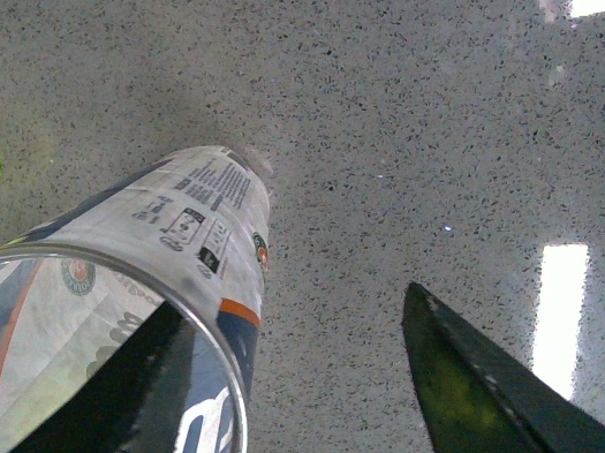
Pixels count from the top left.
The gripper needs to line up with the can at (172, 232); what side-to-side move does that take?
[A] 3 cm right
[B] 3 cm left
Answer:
B
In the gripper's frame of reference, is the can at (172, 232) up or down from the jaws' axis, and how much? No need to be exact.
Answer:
1 cm up.
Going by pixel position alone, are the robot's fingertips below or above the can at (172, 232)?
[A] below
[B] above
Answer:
A
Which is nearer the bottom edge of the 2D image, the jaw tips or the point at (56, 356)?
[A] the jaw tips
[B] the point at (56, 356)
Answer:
B
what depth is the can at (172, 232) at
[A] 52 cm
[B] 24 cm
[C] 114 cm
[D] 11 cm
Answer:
D
